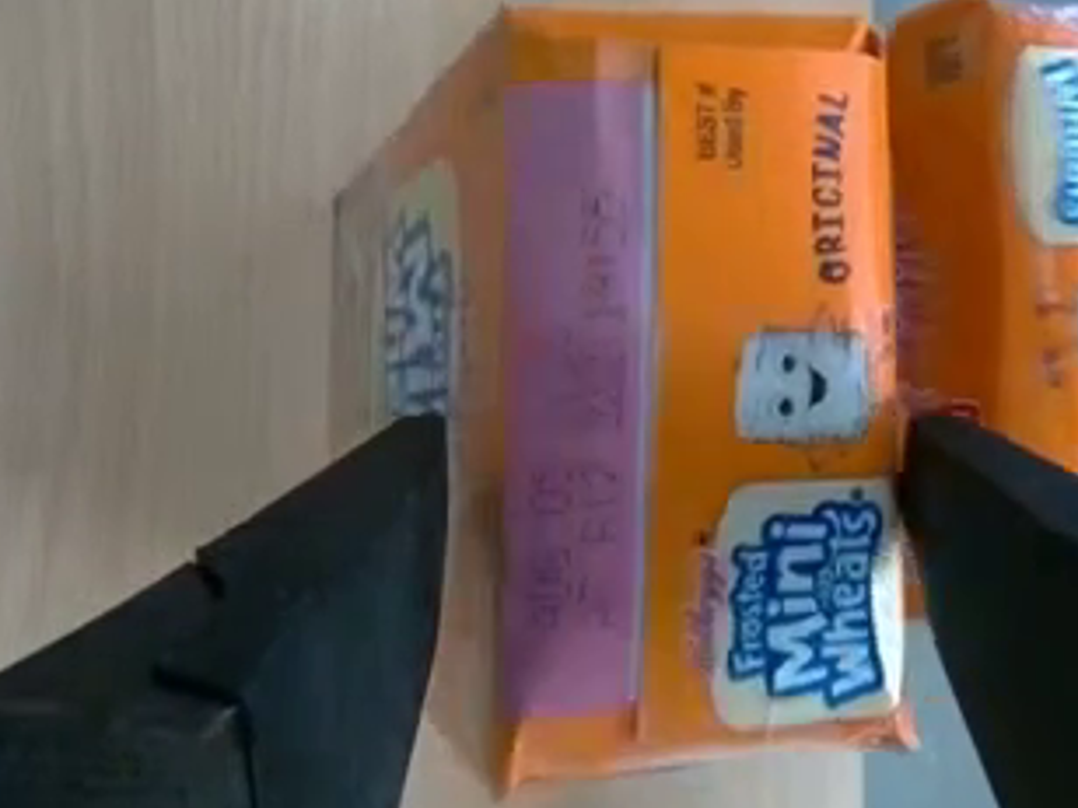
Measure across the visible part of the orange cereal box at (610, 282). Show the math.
Physical span: about 6.6 cm
Edges: (598, 14), (633, 766)
Apparent span = sqrt((633 - 598)^2 + (766 - 14)^2) = 753 px
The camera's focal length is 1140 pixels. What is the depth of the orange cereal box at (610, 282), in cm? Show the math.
Distance from the camera = focal length * physical span / apparent span = 1140 * 6.6 / 753 = 10.0 cm
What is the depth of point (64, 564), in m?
0.189
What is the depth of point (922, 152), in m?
0.129
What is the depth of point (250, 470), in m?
0.202
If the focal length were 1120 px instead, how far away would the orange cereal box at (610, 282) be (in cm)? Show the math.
Distance from the camera = focal length * physical span / apparent span = 1120 * 6.6 / 753 = 9.8 cm
